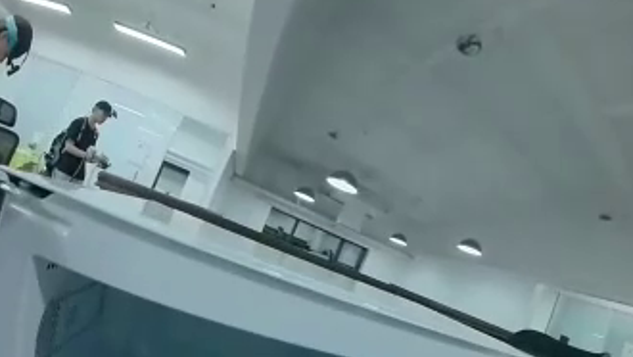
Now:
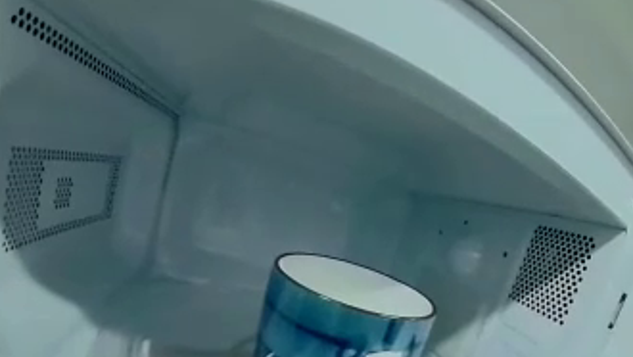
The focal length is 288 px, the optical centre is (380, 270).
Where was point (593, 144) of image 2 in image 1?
[429, 345]
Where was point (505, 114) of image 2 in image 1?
[351, 351]
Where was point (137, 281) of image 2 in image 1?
out of view
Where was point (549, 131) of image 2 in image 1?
[386, 350]
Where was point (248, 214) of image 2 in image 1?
hidden
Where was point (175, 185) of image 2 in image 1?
hidden
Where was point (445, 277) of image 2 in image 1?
out of view
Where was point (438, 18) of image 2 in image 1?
[306, 310]
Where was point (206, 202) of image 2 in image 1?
hidden
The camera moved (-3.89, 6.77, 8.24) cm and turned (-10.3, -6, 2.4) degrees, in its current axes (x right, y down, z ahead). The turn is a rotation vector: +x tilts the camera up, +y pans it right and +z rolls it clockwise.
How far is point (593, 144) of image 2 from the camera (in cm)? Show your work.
Same point in image 1: (429, 345)
Lens distortion: too large to triangulate
Estimated depth ≈ 10.2 cm
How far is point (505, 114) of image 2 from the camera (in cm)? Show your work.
Same point in image 1: (351, 351)
Lens distortion: too large to triangulate
Estimated depth ≈ 8.4 cm
